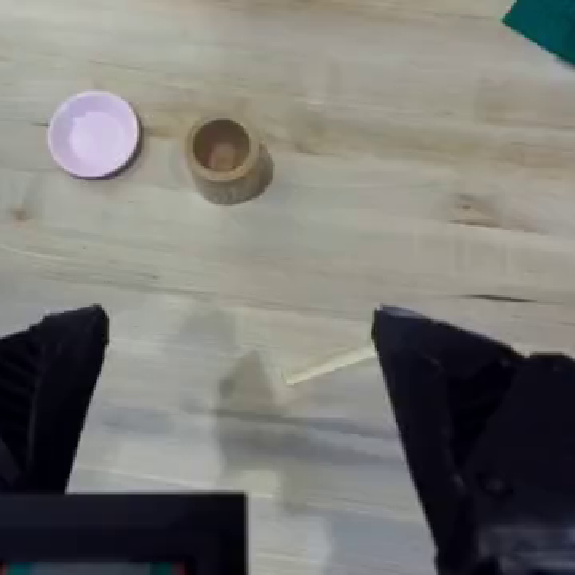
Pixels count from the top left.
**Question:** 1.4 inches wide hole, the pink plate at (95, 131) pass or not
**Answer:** Nope.

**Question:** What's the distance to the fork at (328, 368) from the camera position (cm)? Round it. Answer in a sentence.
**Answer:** The distance from the camera to the fork at (328, 368) is 46 centimeters.

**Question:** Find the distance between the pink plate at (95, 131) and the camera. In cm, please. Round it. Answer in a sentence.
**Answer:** In camera coordinates, the pink plate at (95, 131) has a depth of 51 centimeters.

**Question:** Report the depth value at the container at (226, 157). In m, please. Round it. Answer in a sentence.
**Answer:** In this image, the depth of the container at (226, 157) is roughly 0.48 meters.

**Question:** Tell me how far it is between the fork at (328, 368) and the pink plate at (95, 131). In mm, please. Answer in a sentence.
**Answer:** The vector from the fork at (328, 368) to the pink plate at (95, 131) has a length of 282 millimeters.

